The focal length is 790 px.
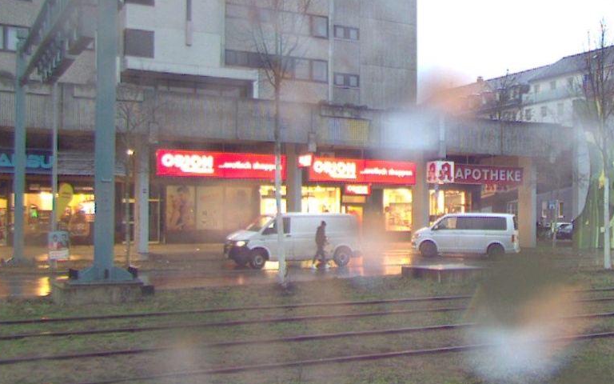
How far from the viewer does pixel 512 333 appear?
890 cm

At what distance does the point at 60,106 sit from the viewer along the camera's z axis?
32.1m

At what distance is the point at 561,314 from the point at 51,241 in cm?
2010

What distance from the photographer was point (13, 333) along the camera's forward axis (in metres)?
9.41

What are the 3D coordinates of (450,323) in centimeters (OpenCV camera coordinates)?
(180, 158, 967)

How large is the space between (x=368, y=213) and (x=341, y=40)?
19.3 metres

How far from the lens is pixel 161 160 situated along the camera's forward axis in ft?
115

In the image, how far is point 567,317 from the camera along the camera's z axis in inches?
397

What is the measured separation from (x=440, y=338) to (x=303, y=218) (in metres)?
21.1

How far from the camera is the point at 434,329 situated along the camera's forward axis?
360 inches

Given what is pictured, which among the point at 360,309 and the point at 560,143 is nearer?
the point at 360,309

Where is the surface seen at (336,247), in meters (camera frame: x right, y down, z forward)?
(1.16, 2.04, 30.09)

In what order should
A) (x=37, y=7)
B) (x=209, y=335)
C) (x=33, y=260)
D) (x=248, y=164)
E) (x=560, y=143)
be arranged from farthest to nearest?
1. (x=560, y=143)
2. (x=248, y=164)
3. (x=33, y=260)
4. (x=37, y=7)
5. (x=209, y=335)

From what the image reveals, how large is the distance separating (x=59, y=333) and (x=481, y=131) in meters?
33.8

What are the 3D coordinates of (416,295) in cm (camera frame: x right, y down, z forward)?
(184, 167, 1305)

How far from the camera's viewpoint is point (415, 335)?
28.9 ft

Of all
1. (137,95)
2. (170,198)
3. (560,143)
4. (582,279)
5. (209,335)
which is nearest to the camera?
(209,335)

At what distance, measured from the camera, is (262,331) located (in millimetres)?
9369

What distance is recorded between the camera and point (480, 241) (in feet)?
111

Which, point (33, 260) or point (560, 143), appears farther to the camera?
point (560, 143)

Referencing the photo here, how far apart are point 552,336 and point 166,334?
4.30 metres

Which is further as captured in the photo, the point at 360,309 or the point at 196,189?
the point at 196,189

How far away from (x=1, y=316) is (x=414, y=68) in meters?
55.2
